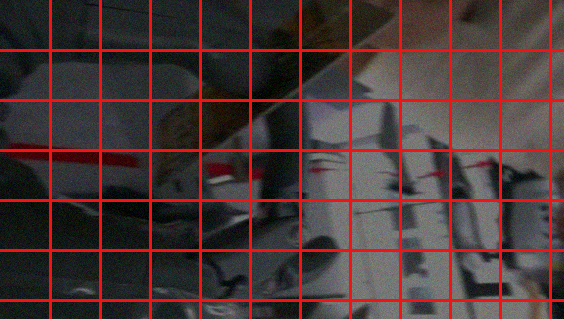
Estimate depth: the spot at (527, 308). 143 cm
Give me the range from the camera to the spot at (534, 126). 57 cm
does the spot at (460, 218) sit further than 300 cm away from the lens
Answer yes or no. No
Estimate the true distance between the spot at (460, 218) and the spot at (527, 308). 39 cm
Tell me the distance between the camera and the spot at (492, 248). 158 cm
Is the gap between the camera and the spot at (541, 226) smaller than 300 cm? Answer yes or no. Yes
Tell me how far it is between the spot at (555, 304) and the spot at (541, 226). 34 cm
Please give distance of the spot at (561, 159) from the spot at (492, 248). 113 cm
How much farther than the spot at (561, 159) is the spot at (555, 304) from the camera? 89 cm
